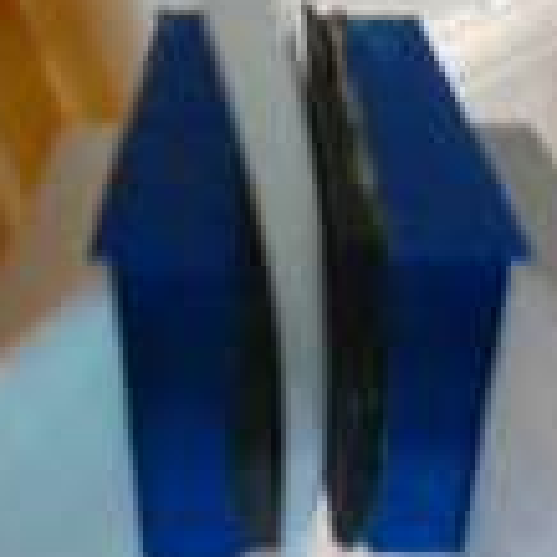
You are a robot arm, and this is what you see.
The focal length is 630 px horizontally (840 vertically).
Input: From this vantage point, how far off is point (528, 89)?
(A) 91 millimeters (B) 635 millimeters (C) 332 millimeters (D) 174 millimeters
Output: (C) 332 millimeters
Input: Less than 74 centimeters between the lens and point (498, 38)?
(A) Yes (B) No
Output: (A) Yes
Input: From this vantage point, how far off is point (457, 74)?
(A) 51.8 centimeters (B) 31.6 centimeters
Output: (B) 31.6 centimeters
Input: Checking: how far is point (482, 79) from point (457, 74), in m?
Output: 0.015 meters.
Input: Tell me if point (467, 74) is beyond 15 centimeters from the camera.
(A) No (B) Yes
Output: (B) Yes
